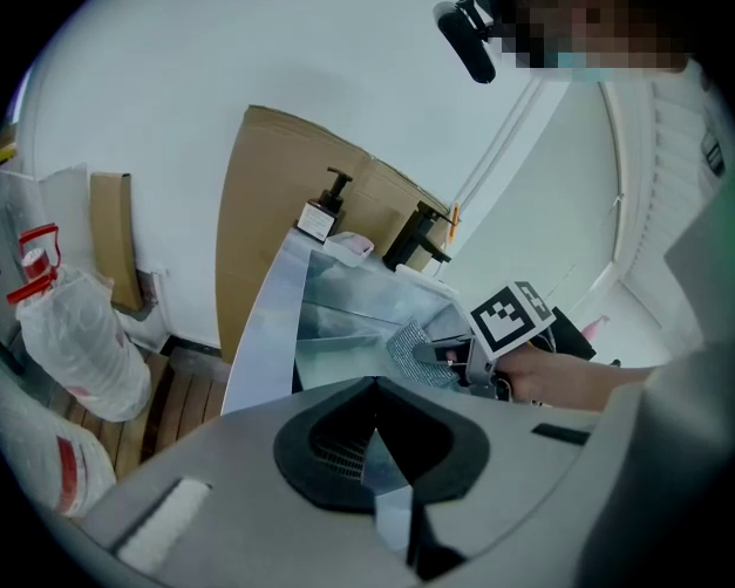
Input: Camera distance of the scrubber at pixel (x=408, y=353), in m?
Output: 0.30 m
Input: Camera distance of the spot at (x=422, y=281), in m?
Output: 0.44 m
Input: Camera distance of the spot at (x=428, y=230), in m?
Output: 0.37 m
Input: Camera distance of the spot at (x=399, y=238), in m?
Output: 0.41 m
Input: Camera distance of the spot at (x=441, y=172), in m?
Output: 0.40 m
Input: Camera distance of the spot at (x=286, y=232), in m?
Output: 0.41 m
